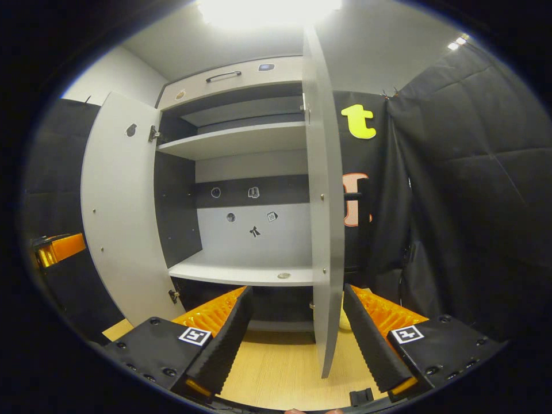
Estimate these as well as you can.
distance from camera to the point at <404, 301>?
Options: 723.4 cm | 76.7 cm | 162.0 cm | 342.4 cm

76.7 cm

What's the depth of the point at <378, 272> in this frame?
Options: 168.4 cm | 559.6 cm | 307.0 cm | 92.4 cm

92.4 cm

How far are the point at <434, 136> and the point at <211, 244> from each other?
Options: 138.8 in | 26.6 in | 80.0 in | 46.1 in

46.1 in

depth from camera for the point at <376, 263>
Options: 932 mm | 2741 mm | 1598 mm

932 mm

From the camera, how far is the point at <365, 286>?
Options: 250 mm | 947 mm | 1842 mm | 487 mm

947 mm

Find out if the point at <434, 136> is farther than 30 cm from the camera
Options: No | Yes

Yes

